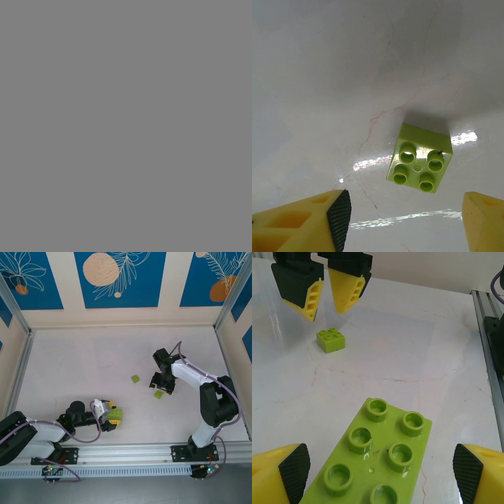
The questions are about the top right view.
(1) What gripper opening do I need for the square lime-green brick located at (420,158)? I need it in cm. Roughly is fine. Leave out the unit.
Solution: 3
